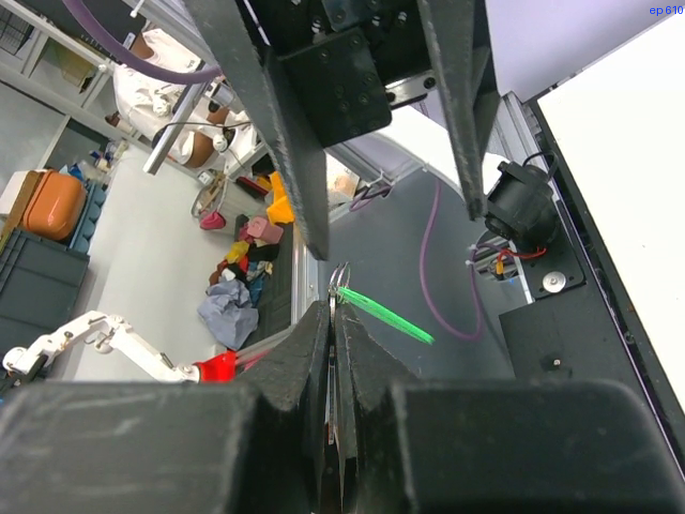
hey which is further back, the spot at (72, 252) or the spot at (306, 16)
spot at (72, 252)
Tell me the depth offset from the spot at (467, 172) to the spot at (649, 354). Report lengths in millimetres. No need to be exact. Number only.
324
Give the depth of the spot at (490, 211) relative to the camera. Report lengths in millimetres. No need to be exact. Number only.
513
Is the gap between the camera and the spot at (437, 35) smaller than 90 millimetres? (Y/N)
N
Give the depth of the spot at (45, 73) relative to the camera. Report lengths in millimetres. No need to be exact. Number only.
2379
